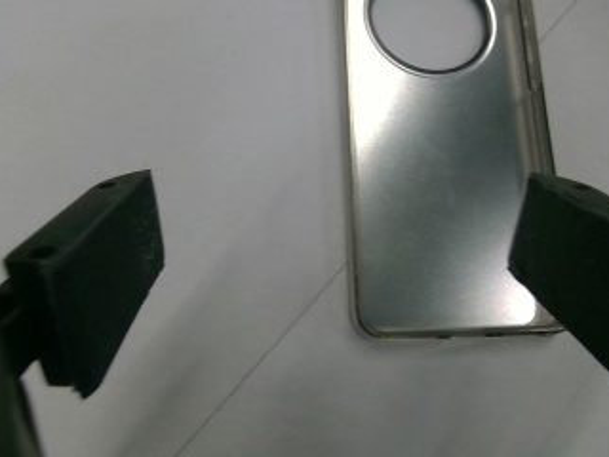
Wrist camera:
Give the pixel coordinates of the case. (440, 181)
How far back from the lens is pixel (474, 40)? 17.4 cm.
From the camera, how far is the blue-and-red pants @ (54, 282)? No blue-and-red pants in view.
